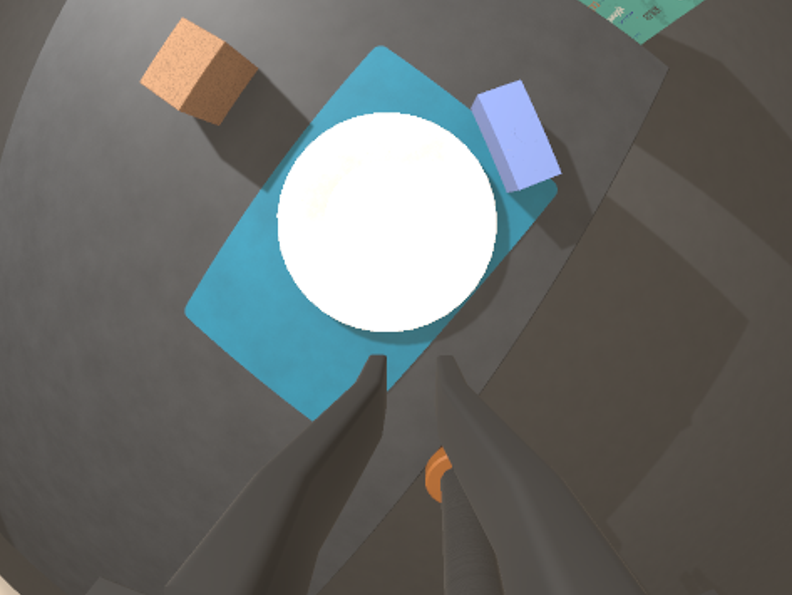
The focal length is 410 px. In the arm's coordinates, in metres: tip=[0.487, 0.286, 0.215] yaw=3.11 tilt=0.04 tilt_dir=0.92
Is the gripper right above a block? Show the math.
Block: pixel (514, 136)
Where the gripper would land: (418, 274)
Offset right in the picture ≈ 0.090 m
Offset up in the picture ≈ 0.141 m
Picture right, in the arm's axes = (cos(yaw), sin(yaw)) = (cos(3.11), sin(3.11)) = (-1.000, 0.032)
Picture up, in the arm's axes = (-sin(yaw), cos(yaw)) = (-0.032, -1.000)
Move = offset right * picture right + offset up * picture up = 0.090 * (-1.000, 0.032) + 0.141 * (-0.032, -1.000) = (-0.095, -0.138) m
Goal = tip + move = (0.487, 0.286) + (-0.095, -0.138) = (0.392, 0.148) m
Length of the move = sqrt((-0.095)^2 + (-0.138)^2) = 0.168 m
Lined up (within 0.02 m)? 0.168 >= 0.02, so no
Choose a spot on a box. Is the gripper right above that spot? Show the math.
Box: pixel (198, 72)
Where the gripper would land: (418, 274)
Offset right in the picture ≈ -0.213 m
Offset up in the picture ≈ 0.210 m
Picture right, in the arm's axes = (cos(yaw), sin(yaw)) = (cos(3.11), sin(3.11)) = (-1.000, 0.032)
Picture up, in the arm's axes = (-sin(yaw), cos(yaw)) = (-0.032, -1.000)
Move = offset right * picture right + offset up * picture up = -0.213 * (-1.000, 0.032) + 0.210 * (-0.032, -1.000) = (0.206, -0.217) m
Goal = tip + move = (0.487, 0.286) + (0.206, -0.217) = (0.693, 0.069) m
Length of the move = sqrt(0.206^2 + (-0.217)^2) = 0.299 m
Lined up (within 0.02 m)? 0.299 >= 0.02, so no
